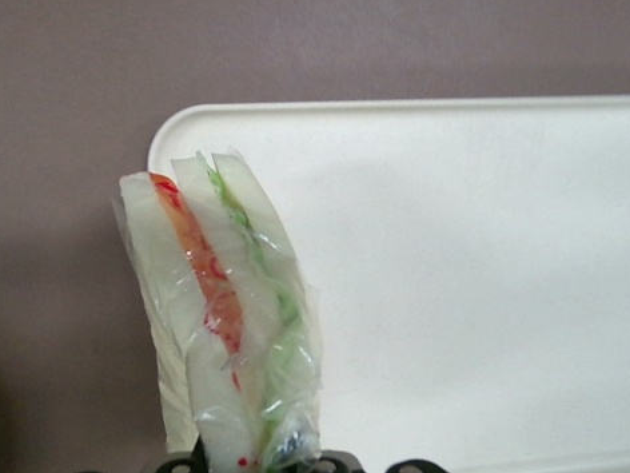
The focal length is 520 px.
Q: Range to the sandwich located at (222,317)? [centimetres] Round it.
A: 15 centimetres
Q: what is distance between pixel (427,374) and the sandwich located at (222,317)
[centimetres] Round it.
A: 22 centimetres
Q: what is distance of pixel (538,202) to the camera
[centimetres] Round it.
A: 33 centimetres
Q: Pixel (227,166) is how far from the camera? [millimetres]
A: 189 millimetres
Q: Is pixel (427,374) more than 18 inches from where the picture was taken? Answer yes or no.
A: no
